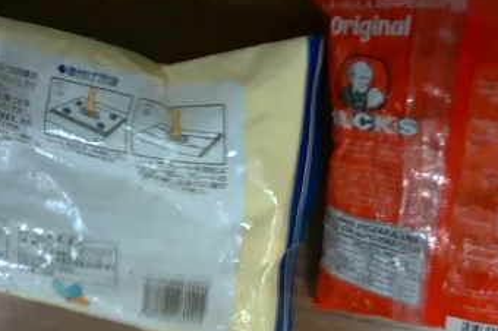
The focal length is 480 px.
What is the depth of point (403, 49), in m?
0.135
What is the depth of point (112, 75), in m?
0.159
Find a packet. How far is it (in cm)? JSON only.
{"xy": [110, 167], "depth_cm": 16.8}
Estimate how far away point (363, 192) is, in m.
0.162
